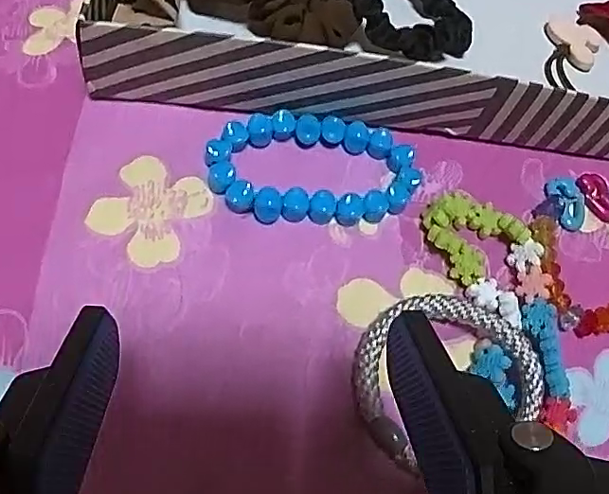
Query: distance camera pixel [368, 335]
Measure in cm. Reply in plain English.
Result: Close to 17.5 cm.
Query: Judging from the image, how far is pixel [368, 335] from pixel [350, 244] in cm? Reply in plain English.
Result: roughly 3.4 cm
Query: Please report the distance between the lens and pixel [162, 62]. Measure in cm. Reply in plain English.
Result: 18.5 cm from the camera.
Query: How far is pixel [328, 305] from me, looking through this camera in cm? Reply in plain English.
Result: Estimated at 18.3 cm.
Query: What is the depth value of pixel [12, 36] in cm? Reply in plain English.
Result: 21.0 cm.
